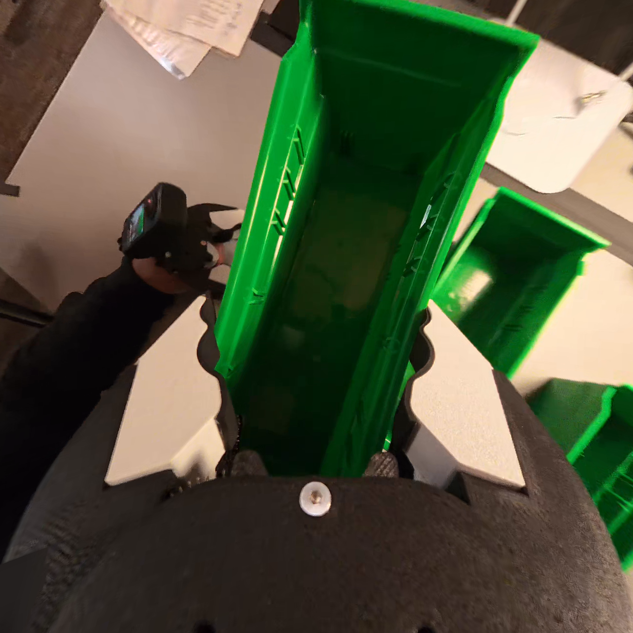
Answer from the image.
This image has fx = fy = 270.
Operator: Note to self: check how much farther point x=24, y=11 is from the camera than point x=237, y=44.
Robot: About 111.0 cm.
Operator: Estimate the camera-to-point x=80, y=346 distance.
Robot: About 37.3 cm.
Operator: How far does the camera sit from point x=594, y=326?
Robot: About 35.1 cm.
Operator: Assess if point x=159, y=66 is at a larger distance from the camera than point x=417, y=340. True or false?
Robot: True.
